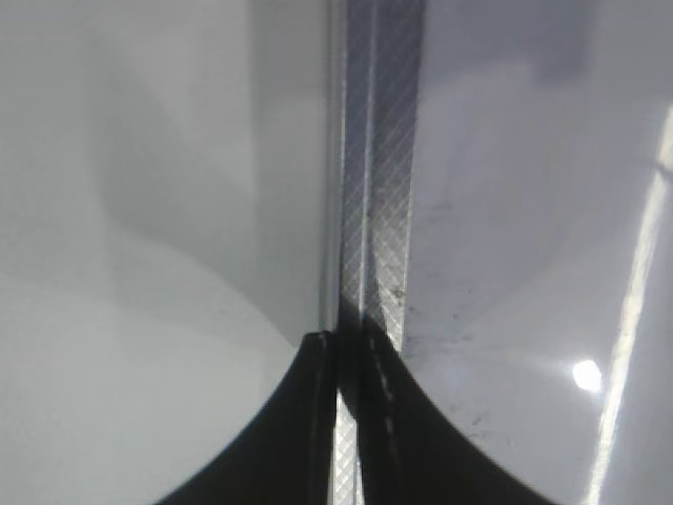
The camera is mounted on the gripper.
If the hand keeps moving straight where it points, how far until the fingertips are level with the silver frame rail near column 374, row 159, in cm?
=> approximately 1.1 centimeters
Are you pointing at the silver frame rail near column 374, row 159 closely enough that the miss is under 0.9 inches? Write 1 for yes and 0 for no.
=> 0
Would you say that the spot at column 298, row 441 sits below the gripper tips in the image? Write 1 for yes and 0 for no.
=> 1
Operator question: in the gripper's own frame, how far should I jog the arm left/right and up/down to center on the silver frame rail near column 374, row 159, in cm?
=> right: 0.6 centimeters, then up: 5.1 centimeters
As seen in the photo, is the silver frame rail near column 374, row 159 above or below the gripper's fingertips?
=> above
